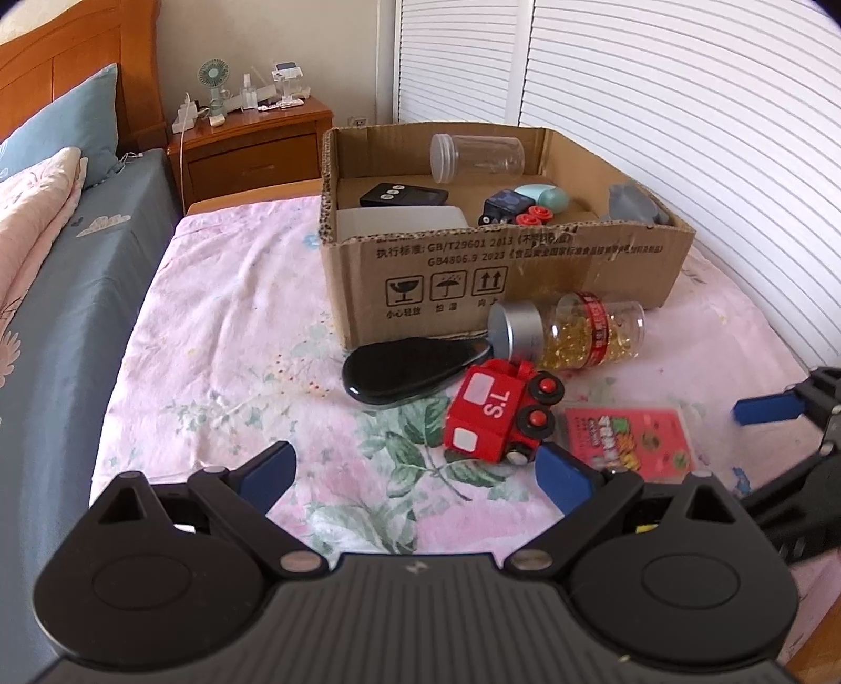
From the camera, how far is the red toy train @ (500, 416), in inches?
6.9 in.
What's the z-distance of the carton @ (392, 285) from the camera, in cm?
20.1 cm.
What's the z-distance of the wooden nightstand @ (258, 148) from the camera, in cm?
90.6 cm.
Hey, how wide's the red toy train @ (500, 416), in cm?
4.9 cm.
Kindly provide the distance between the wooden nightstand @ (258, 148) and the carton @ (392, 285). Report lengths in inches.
38.4 in.
